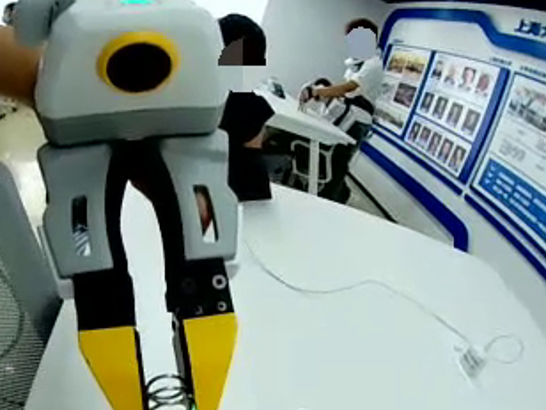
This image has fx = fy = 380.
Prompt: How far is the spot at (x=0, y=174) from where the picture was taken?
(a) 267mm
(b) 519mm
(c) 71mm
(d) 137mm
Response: (a)

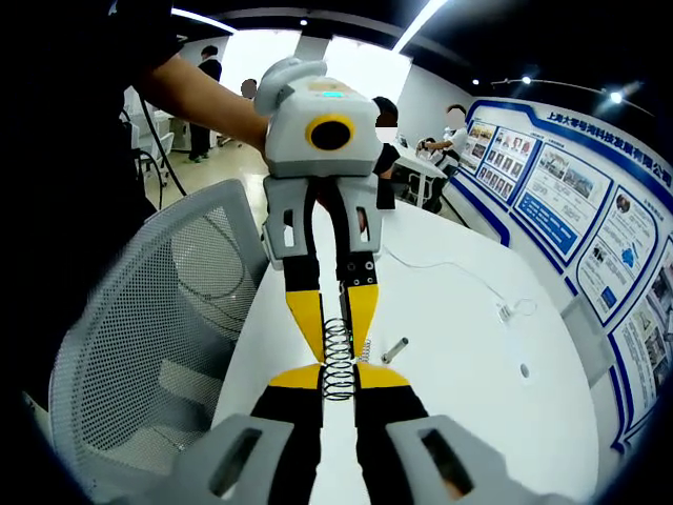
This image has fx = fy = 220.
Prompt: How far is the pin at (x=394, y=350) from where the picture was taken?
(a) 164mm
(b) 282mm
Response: (b)

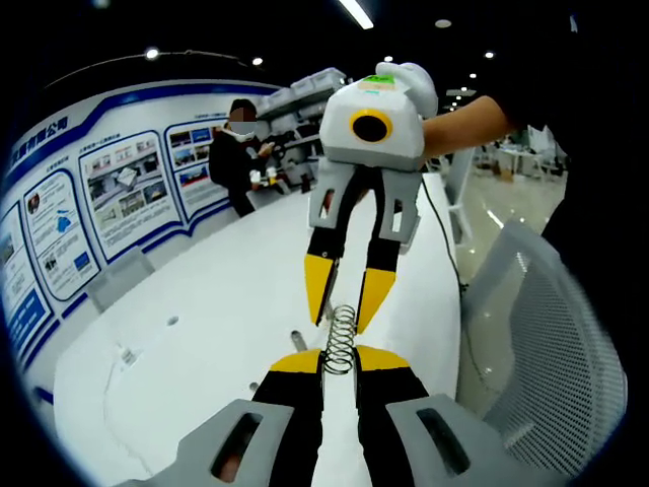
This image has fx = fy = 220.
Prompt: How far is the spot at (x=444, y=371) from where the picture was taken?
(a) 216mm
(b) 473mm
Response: (a)

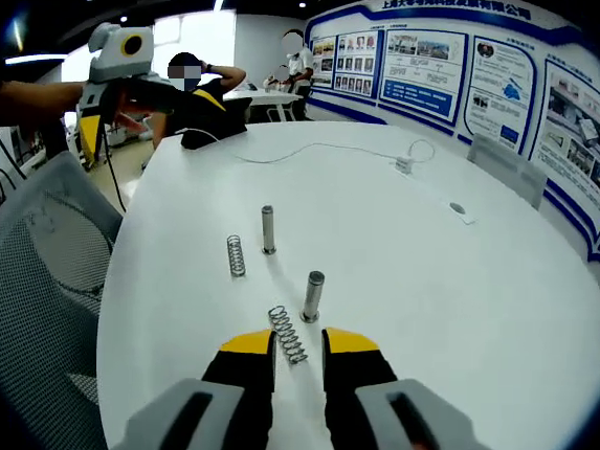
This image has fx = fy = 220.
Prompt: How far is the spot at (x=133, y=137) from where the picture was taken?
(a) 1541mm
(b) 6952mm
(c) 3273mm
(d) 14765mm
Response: (c)

